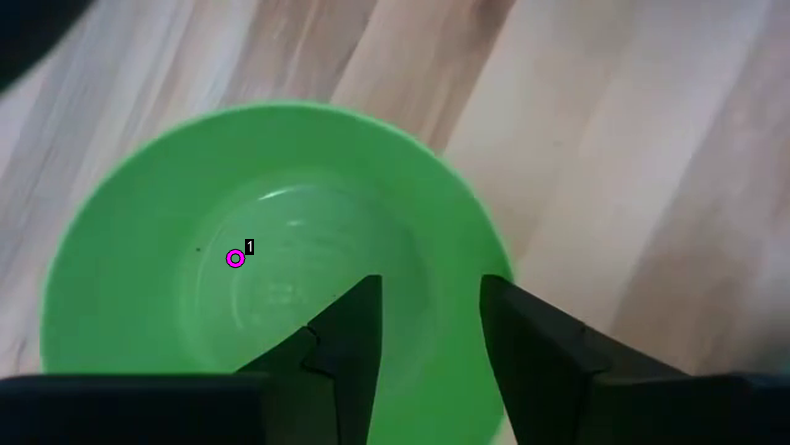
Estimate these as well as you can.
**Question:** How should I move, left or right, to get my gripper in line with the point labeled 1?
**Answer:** Left.

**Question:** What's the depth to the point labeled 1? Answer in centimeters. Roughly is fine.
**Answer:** 14 centimetres.

